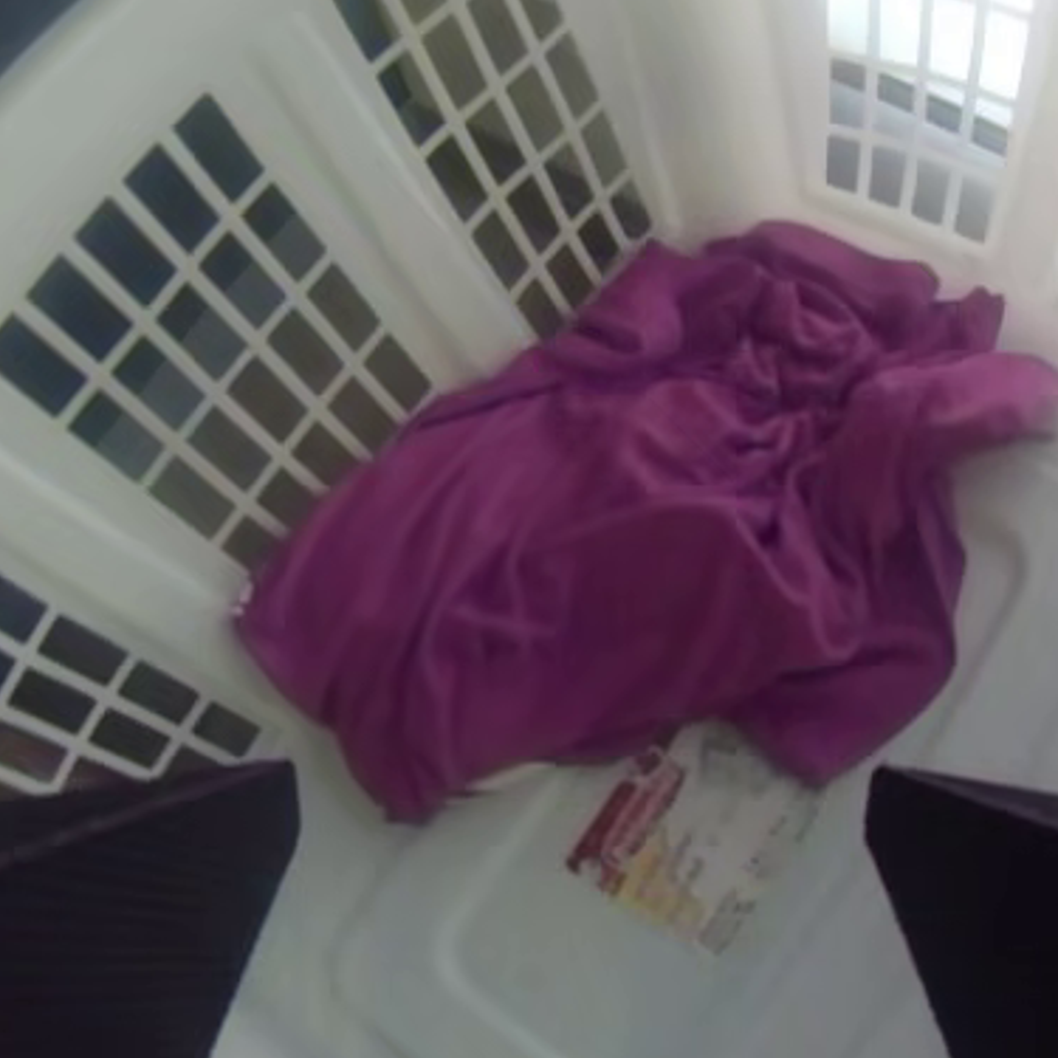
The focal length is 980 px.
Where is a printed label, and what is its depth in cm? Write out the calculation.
Position in the image: (703, 844)
Opposite edges: (638, 916), (747, 752)
Size in pixels = √((747 − 638)² + (916 − 752)²) = 197 px
Actual size ≈ 6.6 cm
Distance from the camera = focal length × actual size / size in pixels = 980 × 6.6 / 197 = 32.8 cm
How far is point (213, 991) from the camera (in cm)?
8.6
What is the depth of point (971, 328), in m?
0.33
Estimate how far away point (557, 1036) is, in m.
0.29
